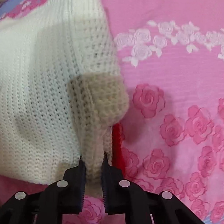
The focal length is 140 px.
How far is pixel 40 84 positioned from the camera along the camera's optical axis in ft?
0.389

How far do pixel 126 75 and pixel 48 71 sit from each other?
0.088m

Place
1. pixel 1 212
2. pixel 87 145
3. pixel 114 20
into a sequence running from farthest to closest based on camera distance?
pixel 114 20
pixel 87 145
pixel 1 212

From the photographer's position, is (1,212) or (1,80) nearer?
(1,212)

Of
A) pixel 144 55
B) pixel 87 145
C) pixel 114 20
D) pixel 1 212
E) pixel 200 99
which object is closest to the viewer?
pixel 1 212

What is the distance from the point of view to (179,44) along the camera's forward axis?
0.510 ft

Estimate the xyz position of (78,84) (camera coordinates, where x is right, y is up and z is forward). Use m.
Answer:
(-0.027, 0.023, 0.111)

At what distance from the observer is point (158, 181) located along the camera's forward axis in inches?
5.05

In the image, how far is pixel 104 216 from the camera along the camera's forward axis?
0.124 m

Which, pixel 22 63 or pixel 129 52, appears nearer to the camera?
pixel 22 63

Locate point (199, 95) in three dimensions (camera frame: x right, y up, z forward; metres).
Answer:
(0.106, 0.021, 0.140)

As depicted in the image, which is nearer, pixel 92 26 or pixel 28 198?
pixel 28 198

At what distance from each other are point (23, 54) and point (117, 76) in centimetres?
11.2

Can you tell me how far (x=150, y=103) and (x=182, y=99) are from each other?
3.9 centimetres

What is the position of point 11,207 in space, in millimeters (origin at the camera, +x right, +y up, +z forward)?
(-52, -50, 44)

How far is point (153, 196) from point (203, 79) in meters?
0.149

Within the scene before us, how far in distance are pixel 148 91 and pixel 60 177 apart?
131 millimetres

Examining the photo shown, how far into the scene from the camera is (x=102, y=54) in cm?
11.7

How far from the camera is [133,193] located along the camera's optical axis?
0.066m

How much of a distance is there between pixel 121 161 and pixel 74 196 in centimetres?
7.7

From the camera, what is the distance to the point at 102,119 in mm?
110

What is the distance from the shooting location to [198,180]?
12.0cm

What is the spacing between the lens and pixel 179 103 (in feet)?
0.467
